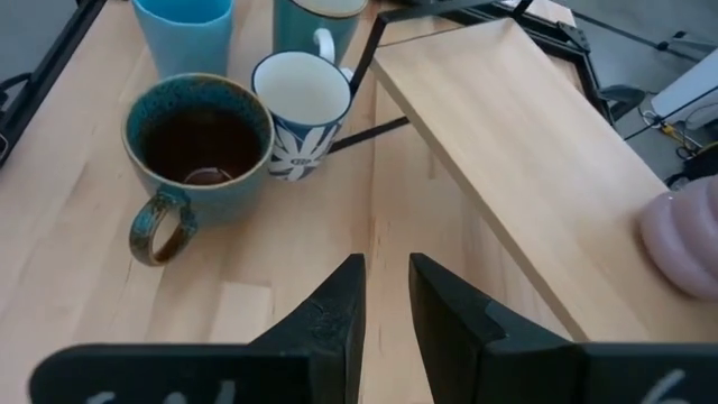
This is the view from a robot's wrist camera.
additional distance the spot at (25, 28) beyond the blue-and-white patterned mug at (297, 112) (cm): 6.7
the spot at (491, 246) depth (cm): 43.1
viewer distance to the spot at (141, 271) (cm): 30.4
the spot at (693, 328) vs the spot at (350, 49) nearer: spot at (693, 328)
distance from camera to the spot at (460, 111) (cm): 29.7
